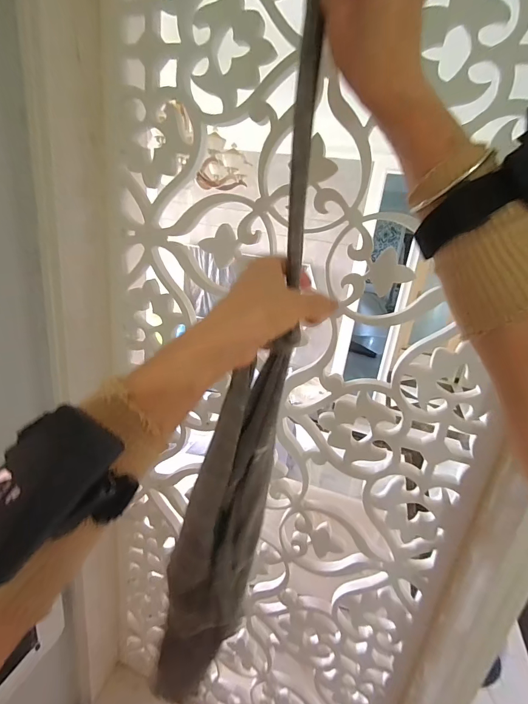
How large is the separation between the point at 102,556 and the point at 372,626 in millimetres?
468

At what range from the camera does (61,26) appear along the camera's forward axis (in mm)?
373

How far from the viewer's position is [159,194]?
45.0 cm

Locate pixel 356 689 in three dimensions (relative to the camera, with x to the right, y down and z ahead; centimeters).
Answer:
(15.4, 56.3, 60.6)

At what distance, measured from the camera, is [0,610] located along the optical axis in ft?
0.520

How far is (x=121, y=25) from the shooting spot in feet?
1.328

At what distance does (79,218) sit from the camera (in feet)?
1.458

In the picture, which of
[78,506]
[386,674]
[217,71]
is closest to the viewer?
[78,506]

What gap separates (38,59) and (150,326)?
311 mm

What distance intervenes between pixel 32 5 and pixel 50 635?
84.9cm

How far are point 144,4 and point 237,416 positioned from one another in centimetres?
46.4

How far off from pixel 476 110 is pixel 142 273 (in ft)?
1.373

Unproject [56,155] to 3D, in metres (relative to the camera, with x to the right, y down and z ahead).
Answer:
(-0.234, -0.222, 0.400)

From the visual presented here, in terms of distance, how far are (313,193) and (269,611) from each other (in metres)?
0.663

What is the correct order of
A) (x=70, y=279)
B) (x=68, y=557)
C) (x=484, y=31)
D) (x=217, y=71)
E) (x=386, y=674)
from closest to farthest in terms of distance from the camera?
1. (x=68, y=557)
2. (x=484, y=31)
3. (x=217, y=71)
4. (x=70, y=279)
5. (x=386, y=674)

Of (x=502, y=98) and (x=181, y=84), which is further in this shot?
(x=181, y=84)

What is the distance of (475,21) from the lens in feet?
1.037

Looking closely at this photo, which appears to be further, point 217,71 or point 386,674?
point 386,674

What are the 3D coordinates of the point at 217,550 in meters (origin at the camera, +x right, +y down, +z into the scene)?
(-0.043, 0.183, 0.333)

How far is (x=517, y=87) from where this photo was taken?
31.7 cm

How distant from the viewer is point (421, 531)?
1.566 ft

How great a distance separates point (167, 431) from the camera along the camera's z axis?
221 mm

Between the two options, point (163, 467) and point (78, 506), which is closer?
point (78, 506)
